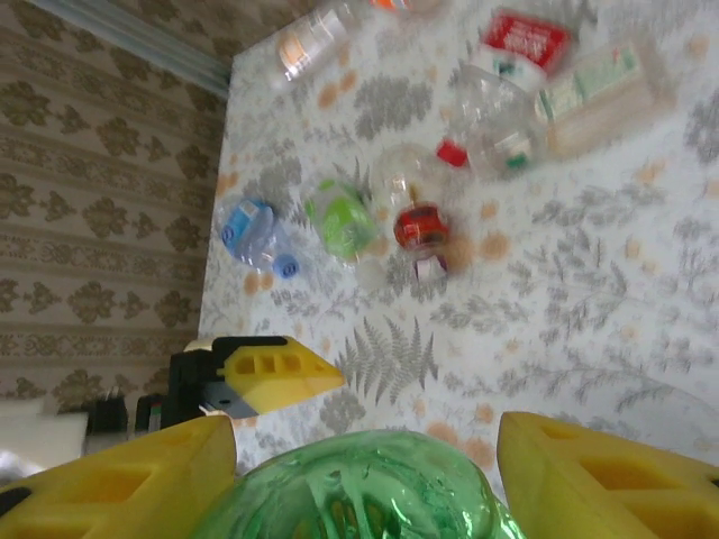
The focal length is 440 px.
closer one? the spot at [153, 486] / the spot at [681, 51]
spot at [153, 486]

The spot at [236, 134] — depth (millimeters)? Digits only.
785

how far is it the spot at [681, 51] to the spot at [540, 102]
Answer in millimeters. Digits only.
117

Find the depth of the spot at [54, 336]. Answer in millimeters. Digits only.
666

What's the camera's distance to the spot at [644, 134] (millimeters)? Digits only.
360

Could you work out the distance between the spot at [54, 336] and the spot at [236, 134] (millimeters)? Digits only.
441

